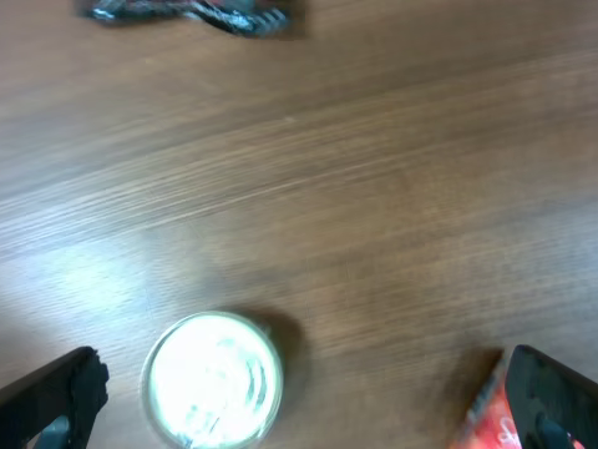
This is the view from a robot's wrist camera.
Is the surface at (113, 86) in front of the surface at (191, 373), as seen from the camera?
Nope

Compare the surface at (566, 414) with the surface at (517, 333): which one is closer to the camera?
the surface at (566, 414)

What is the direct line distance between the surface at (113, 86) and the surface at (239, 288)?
Approximately 16.0 centimeters.

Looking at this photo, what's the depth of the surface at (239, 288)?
It's 25.5 centimeters away.

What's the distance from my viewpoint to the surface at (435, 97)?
26.3 centimeters or so.

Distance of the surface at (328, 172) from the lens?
Its depth is about 26.1 centimeters.

